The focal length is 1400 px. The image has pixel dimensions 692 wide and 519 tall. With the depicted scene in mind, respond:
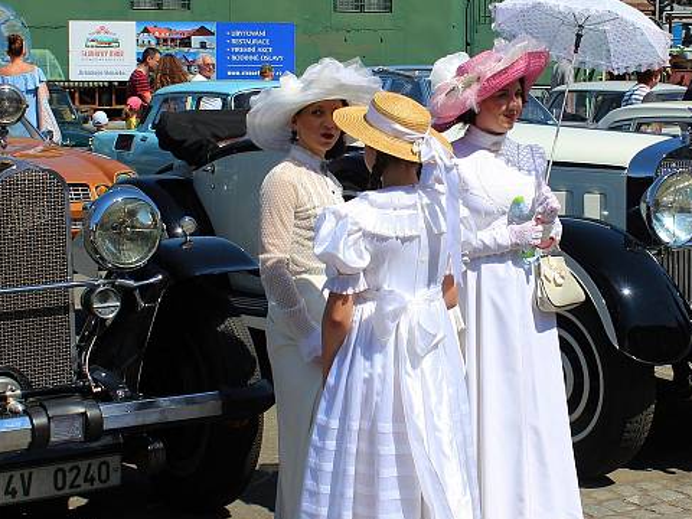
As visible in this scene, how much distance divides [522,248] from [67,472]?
189 cm

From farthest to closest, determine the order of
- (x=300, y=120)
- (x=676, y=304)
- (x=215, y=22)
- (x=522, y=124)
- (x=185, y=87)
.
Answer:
(x=215, y=22) > (x=185, y=87) > (x=522, y=124) > (x=676, y=304) > (x=300, y=120)

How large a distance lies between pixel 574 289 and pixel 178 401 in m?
1.60

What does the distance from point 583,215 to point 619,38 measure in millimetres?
986

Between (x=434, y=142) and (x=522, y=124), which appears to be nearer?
(x=434, y=142)

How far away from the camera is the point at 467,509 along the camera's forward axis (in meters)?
4.37

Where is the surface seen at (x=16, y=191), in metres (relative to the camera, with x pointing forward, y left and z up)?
(5.24, 1.23, 0.26)

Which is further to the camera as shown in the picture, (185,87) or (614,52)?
(185,87)

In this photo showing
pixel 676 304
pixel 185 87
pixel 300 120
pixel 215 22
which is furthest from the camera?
pixel 215 22

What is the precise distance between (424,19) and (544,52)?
21.0 metres

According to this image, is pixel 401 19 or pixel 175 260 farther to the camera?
pixel 401 19

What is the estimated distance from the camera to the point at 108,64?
80.2ft

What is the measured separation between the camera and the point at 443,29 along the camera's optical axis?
1036 inches

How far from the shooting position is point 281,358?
492cm

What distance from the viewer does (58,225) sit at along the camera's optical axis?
535 centimetres

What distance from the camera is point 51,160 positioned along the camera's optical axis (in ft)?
38.1

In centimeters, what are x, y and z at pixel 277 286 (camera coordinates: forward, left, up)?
(484, 24, -9)

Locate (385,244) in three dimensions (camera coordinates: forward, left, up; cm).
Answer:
(436, -12, 5)

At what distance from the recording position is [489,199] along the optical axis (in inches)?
209

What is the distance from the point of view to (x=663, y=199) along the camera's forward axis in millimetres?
6661

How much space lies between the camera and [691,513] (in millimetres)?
5980

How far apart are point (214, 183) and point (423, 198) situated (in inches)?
162

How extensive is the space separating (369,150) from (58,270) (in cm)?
151
